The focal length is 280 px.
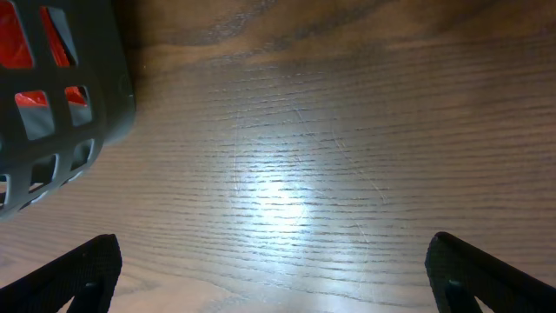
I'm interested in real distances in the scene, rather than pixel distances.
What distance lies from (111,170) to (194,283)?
0.117 metres

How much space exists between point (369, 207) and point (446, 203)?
1.65 inches

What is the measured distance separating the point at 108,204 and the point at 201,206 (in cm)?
9.2

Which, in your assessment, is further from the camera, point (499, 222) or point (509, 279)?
point (499, 222)

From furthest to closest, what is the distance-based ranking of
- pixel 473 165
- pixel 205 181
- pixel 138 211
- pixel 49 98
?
pixel 138 211
pixel 205 181
pixel 473 165
pixel 49 98

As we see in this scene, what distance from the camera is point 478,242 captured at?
0.162 m

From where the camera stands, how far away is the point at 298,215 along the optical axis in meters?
0.190

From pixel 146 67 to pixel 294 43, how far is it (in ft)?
0.329

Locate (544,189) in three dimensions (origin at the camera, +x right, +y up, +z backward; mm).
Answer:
(138, -17, -143)

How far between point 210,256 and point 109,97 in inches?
5.42

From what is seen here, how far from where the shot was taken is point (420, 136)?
5.99 inches

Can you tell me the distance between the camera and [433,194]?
16.0cm

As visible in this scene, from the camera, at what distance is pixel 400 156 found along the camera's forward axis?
0.158 meters

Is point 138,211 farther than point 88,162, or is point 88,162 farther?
point 138,211

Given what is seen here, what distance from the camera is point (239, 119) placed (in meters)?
0.179

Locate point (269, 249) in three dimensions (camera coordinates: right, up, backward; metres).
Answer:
(-0.004, -0.069, -0.206)

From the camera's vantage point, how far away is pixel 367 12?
14.0 centimetres

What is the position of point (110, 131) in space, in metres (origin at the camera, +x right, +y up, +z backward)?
(-0.102, 0.015, -0.174)

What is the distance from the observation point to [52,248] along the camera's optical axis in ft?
0.933

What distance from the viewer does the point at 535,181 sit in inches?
5.65

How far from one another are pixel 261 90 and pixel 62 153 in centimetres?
10.7

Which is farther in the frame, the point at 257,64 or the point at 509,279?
the point at 257,64

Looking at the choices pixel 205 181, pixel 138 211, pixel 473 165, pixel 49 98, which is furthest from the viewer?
pixel 138 211
